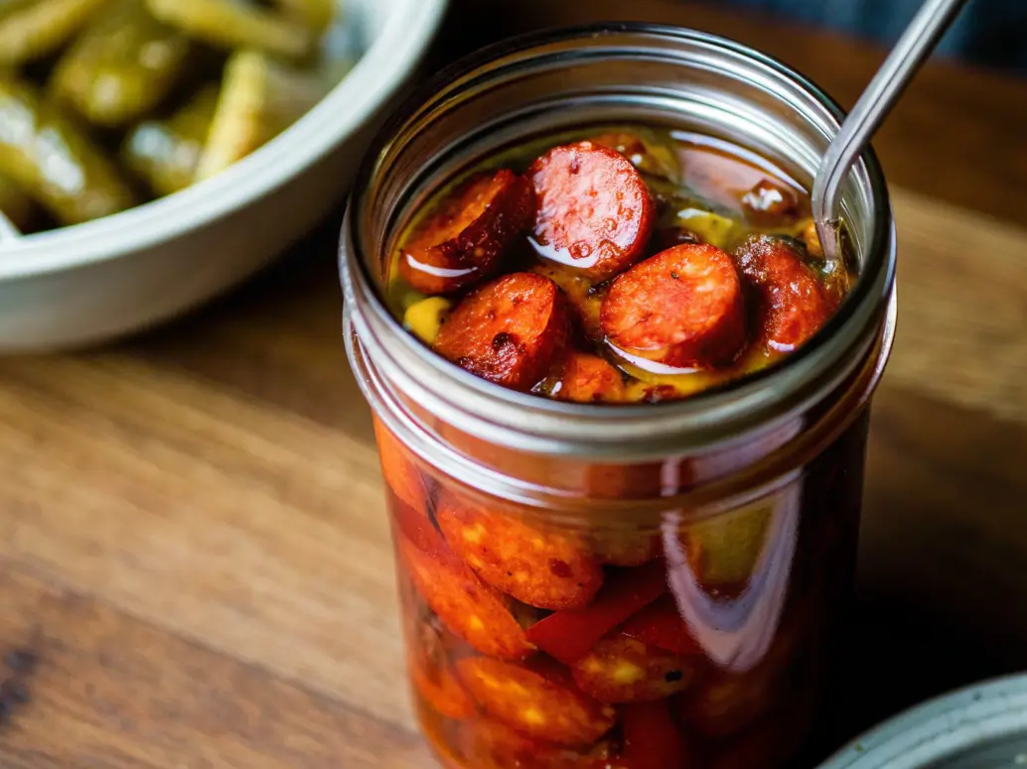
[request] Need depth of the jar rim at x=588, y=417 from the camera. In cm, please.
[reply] Roughly 29.3cm
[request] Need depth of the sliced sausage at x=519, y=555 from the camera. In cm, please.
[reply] Roughly 32.0cm
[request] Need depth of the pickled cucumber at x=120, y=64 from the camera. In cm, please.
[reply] Roughly 48.5cm
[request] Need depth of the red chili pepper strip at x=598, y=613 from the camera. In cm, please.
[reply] Roughly 32.3cm
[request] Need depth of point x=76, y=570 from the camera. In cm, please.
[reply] Roughly 42.3cm
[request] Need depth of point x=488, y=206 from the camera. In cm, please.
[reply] Roughly 34.5cm
